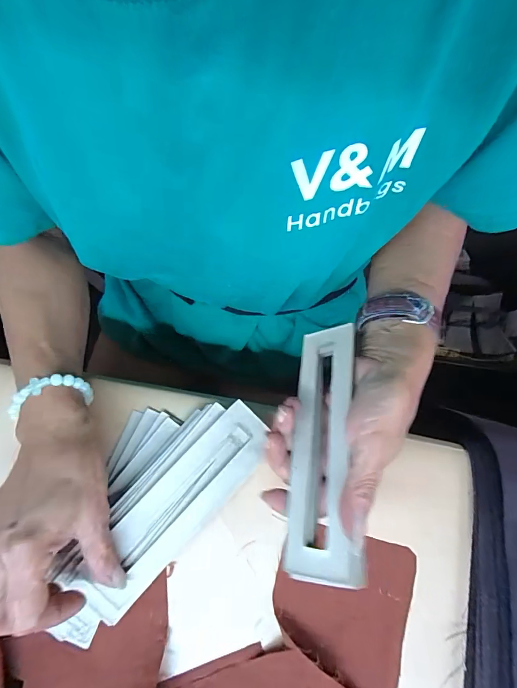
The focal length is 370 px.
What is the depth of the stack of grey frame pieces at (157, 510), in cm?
26.9
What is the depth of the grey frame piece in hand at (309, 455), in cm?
23.8
